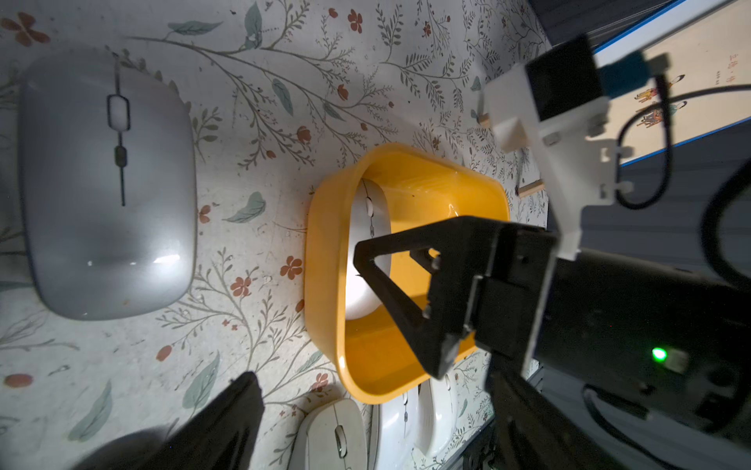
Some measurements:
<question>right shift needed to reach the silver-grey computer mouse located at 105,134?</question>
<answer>No.</answer>
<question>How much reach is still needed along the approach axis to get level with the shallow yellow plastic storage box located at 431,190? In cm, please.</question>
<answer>21.3cm.</answer>
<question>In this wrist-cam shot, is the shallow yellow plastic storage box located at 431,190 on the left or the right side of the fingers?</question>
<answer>Right.</answer>
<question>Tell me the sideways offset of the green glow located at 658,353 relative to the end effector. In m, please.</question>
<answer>Right: 0.099m.</answer>
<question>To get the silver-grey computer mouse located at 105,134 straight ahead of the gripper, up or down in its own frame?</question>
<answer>Up.</answer>
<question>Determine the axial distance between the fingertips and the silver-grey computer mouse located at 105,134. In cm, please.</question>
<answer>5.6cm.</answer>
